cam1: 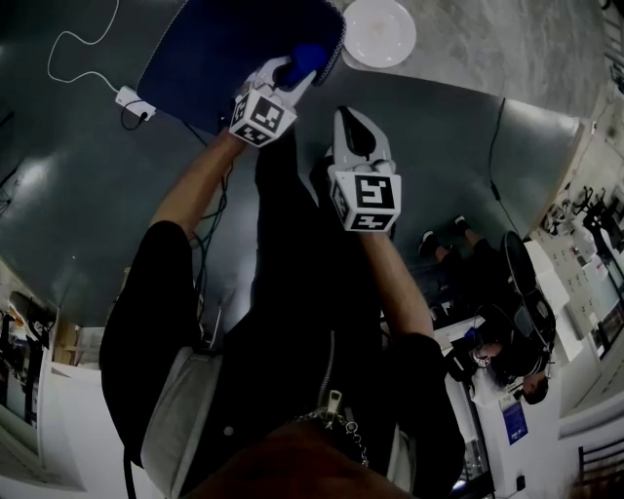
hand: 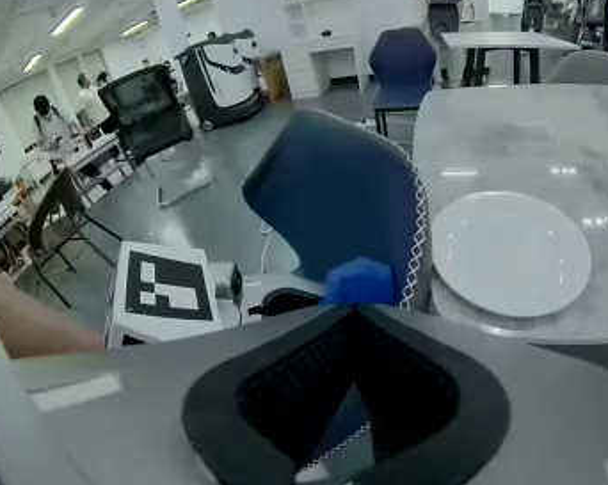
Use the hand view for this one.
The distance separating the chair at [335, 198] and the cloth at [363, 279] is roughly 14.0 cm.
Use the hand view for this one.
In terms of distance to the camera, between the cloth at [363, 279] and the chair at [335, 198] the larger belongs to the chair.
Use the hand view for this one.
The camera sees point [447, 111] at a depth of 43.8 cm.
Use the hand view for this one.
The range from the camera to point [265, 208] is 50.9 cm.
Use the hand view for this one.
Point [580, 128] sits 27.6 cm from the camera.
